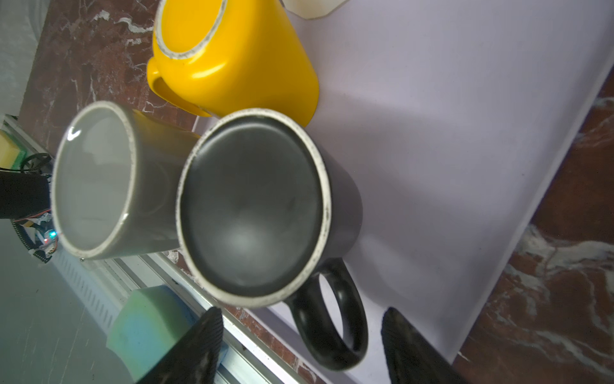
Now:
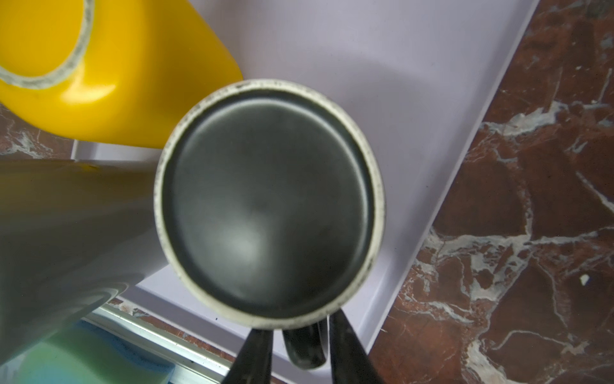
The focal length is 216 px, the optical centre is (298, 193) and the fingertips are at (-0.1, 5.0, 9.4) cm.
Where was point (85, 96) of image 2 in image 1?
[204, 70]
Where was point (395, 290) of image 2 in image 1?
[477, 303]
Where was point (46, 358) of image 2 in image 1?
[139, 305]
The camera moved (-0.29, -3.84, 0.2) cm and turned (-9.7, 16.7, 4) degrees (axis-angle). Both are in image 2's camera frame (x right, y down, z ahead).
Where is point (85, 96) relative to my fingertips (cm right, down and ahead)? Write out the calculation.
Match in image 1: (204, 70)
Lens distortion: small
With the camera's turn undone = (204, 70) rotated by (9.7, -16.7, -4) degrees = (79, -9)
Shift in y = -9 - 96 = -105 px
Pixels from centre = -9 - 193 = -202 px
Depth = (focal length * move down - pixels from centre * move ahead) / shift = (216 * (-3.84) - (-202) * 0.2) / (-105) = (-829.44 - (-40.4)) / (-105) = -789.04 / (-105) = 7.5 cm
Right of the camera ~ -7.4 cm
Down from the camera ~ -3.2 cm
Offset = (right, down, depth) - fingertips = (-7.4, -3.2, 7.5) - (-0.1, 5.0, 9.4) = (-7.3, -8.2, -1.9) cm
Between the fingers? no
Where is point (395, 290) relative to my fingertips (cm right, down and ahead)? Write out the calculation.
Match in image 1: (477, 303)
Lens distortion: small
With the camera's turn undone = (477, 303) rotated by (9.7, -16.7, -4) degrees = (387, 239)
Shift in y = 239 - 290 = -51 px
Pixels from centre = 239 - 193 = 46 px
Depth = (focal length * move down - pixels from centre * move ahead) / shift = (216 * (-3.84) - 46 * 0.2) / (-51) = (-829.44 - 9.2) / (-51) = -838.64 / (-51) = 16.4 cm
Right of the camera ~ 7.3 cm
Down from the camera ~ 6.9 cm
Offset = (right, down, depth) - fingertips = (7.3, 6.9, 16.4) - (-0.1, 5.0, 9.4) = (7.4, 1.9, 7.0) cm
Between the fingers? no
